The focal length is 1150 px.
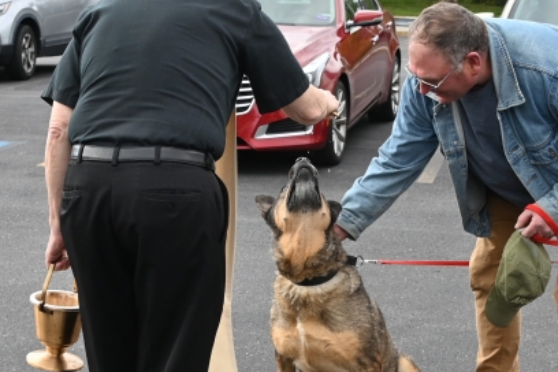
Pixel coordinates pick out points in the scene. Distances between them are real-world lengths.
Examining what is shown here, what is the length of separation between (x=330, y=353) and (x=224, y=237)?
3.25 ft

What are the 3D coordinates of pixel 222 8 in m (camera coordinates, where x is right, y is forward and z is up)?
(-0.16, 3.35, 0.51)

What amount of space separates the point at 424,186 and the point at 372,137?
2.76 meters

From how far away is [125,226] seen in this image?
322 cm

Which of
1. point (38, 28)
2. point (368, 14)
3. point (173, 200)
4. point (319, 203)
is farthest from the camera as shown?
point (38, 28)

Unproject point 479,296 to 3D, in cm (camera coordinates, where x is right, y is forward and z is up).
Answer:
(84, 479, -46)

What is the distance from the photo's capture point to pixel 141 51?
3.26 metres

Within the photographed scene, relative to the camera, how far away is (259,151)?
33.4 ft

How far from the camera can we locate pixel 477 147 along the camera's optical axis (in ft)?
14.1

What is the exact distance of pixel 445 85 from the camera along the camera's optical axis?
13.2 feet

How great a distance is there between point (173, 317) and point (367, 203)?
1.24 meters

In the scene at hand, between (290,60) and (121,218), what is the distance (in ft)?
2.42

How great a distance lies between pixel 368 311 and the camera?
427 centimetres

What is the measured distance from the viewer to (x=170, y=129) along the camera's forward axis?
3.23 m

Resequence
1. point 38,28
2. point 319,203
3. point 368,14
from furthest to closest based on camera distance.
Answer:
point 38,28, point 368,14, point 319,203

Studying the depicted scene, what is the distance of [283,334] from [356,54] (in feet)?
24.8

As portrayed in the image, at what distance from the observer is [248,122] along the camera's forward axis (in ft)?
32.8

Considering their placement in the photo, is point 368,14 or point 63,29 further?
point 63,29

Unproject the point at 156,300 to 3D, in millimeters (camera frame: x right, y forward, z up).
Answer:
(-354, 3306, -330)

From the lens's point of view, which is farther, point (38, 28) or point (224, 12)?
point (38, 28)

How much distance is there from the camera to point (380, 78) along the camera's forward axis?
507 inches

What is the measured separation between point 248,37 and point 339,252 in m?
1.08

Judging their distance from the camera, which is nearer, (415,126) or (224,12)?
(224,12)
